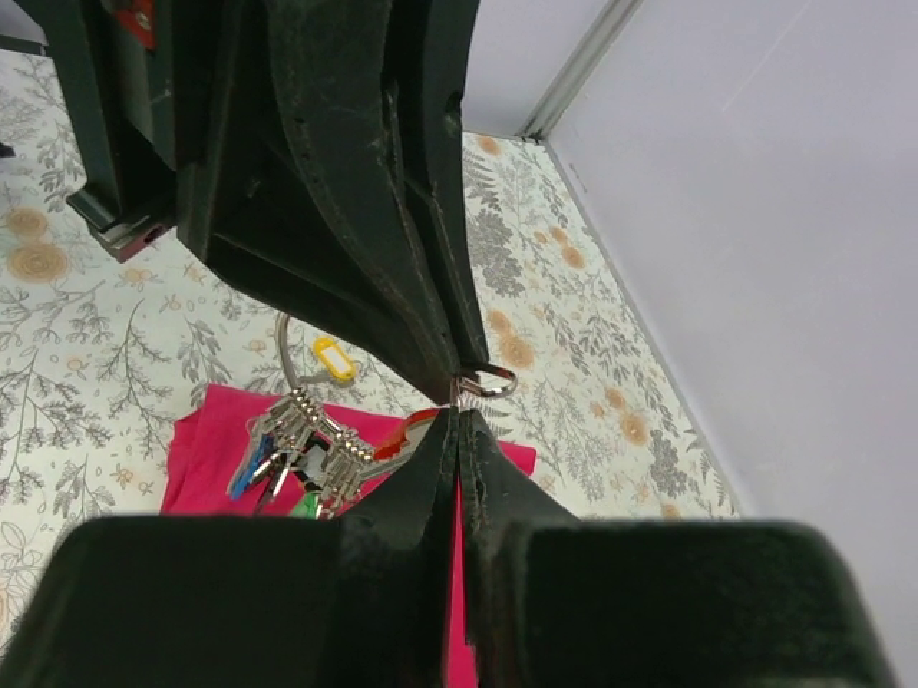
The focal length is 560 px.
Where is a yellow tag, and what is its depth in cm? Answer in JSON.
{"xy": [333, 359], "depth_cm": 51.8}
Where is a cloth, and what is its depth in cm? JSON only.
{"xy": [215, 445], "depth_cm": 40.9}
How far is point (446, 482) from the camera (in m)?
0.10
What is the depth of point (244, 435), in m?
0.42
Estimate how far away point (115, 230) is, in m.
0.13
